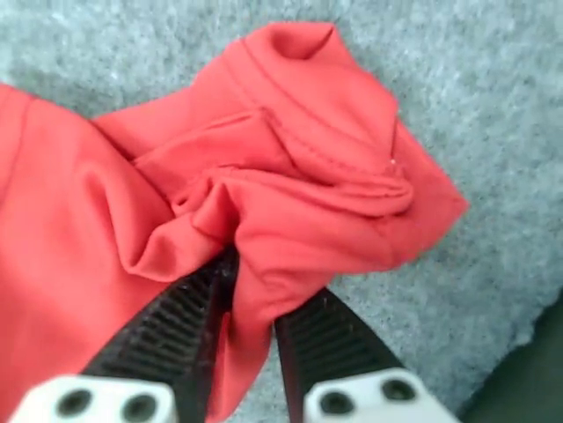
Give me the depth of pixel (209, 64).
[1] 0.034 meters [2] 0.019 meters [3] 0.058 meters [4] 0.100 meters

[4]

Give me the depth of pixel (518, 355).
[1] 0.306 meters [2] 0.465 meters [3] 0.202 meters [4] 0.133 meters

[4]

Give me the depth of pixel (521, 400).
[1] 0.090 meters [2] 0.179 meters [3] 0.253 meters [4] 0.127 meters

[4]

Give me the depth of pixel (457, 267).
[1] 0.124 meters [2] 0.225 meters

[1]

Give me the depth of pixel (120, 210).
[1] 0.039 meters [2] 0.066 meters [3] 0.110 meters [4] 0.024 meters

[3]

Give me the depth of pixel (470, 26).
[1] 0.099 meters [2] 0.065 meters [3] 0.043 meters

[1]

